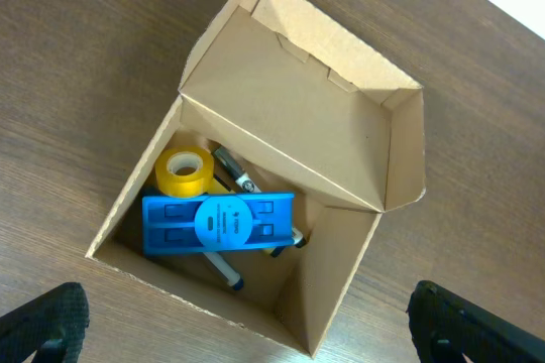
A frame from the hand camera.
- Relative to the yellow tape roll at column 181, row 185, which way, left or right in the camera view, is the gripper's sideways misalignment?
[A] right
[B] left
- A
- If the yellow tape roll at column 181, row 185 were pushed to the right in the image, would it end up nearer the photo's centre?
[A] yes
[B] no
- A
